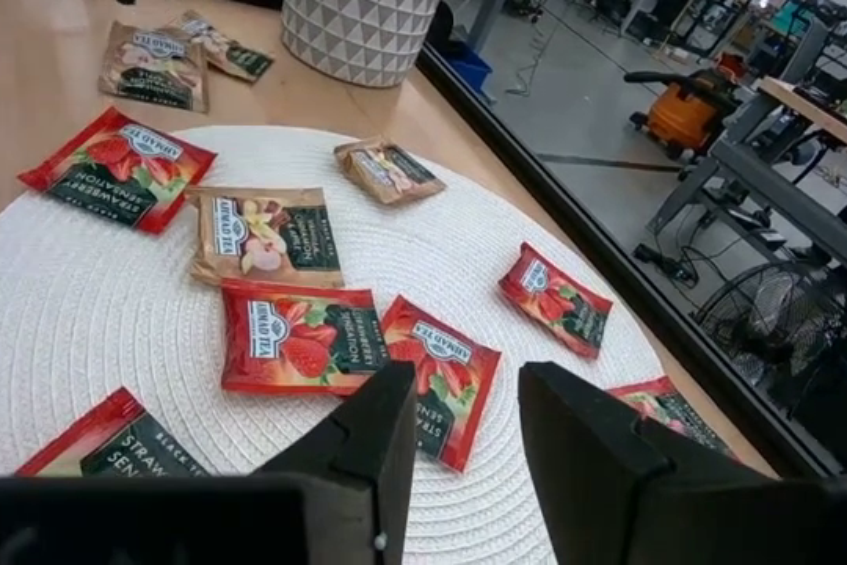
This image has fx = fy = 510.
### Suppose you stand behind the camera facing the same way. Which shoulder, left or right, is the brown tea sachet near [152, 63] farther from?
right

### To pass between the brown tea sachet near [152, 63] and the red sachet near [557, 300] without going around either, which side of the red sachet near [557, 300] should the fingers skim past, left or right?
left

